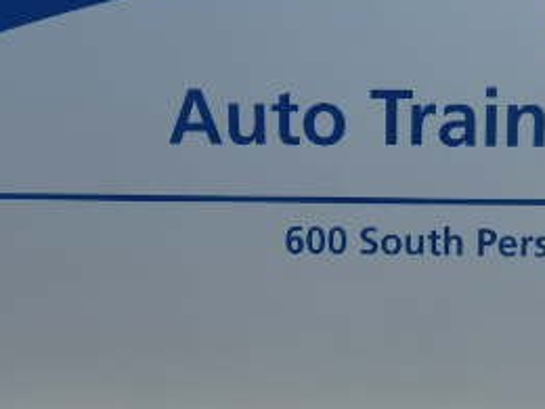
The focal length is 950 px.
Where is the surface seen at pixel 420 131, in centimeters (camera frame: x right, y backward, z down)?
(56, -355, -28)

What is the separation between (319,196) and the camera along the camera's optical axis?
3.65m

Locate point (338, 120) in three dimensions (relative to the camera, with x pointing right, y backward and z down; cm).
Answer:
(25, -360, -32)

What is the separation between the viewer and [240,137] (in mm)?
3667

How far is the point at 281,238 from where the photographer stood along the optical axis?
3.69 meters

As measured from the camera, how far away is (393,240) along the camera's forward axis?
362 centimetres

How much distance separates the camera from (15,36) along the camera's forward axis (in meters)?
3.75

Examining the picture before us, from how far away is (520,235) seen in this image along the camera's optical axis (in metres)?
3.54

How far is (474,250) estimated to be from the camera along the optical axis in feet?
11.7

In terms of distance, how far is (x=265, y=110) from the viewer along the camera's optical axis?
11.9 ft

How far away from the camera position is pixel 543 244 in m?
3.53
